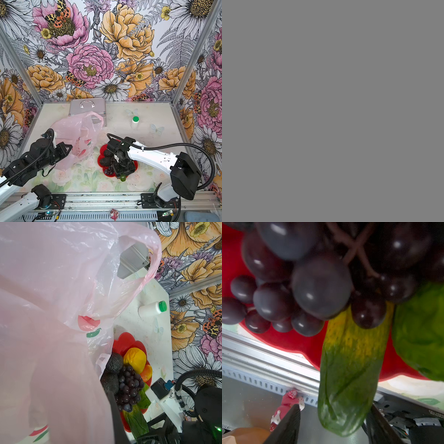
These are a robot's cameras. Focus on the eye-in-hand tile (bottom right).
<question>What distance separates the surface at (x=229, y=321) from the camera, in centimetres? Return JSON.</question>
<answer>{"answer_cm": 8.4}</answer>
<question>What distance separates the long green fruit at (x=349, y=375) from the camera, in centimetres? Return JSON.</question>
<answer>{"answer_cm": 7.7}</answer>
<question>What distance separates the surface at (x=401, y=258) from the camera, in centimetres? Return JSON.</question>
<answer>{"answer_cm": 4.5}</answer>
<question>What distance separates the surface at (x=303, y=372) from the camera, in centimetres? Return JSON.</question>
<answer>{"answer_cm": 21.1}</answer>
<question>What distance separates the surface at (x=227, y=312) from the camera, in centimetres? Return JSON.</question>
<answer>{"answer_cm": 8.0}</answer>
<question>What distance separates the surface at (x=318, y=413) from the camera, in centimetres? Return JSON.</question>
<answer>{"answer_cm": 8.7}</answer>
